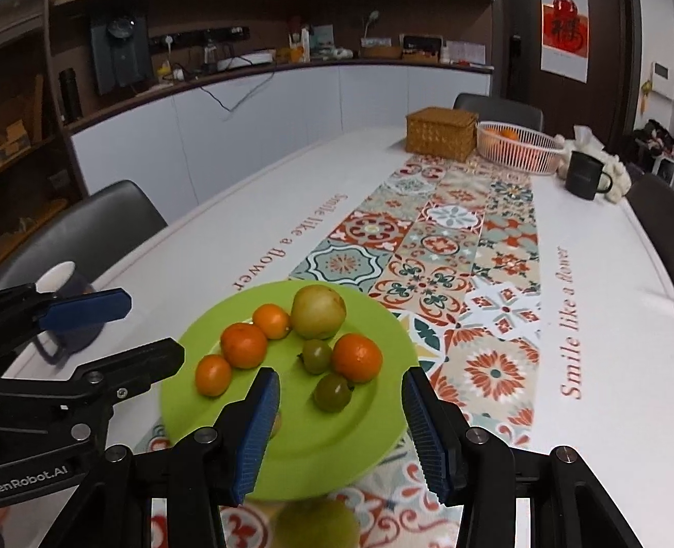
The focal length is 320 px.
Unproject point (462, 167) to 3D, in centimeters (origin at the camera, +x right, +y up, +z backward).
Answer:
(28.6, 24.8, -66.5)

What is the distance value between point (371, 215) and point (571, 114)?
2.037m

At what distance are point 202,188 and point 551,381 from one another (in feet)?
3.986

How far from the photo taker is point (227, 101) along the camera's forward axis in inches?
42.20

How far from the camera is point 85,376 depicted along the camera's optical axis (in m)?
0.085

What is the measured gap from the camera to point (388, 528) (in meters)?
0.159

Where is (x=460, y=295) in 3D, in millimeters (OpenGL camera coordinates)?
(135, -23, -332)

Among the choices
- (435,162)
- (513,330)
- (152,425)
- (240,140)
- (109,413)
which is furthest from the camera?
(240,140)

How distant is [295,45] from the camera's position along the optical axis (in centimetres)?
140.2

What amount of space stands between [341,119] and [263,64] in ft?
2.392

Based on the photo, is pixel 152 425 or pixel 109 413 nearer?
pixel 109 413

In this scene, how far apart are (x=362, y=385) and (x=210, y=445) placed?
7.47 inches

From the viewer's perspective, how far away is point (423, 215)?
47.9 centimetres

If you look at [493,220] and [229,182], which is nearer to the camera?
[493,220]

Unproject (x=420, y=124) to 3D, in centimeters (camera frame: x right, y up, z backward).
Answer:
(19.8, 36.2, -68.8)

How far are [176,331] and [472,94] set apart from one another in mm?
1274

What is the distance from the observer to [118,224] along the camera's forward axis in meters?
0.474

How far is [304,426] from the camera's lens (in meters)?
0.221

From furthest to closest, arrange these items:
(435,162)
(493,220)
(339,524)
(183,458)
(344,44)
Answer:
(344,44) → (435,162) → (493,220) → (339,524) → (183,458)

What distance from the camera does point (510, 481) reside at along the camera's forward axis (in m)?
0.055

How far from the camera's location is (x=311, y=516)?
0.445 ft

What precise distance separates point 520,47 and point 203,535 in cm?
236.5
